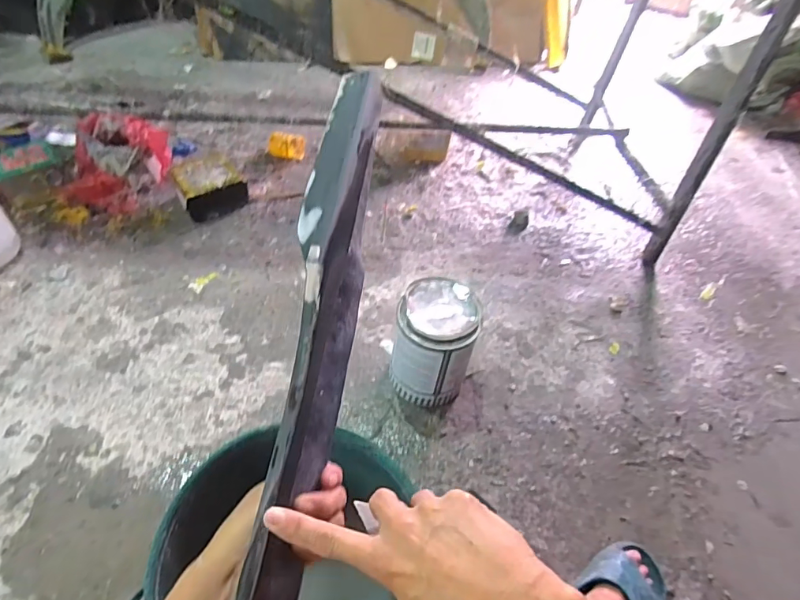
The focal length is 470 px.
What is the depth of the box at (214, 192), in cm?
135.0
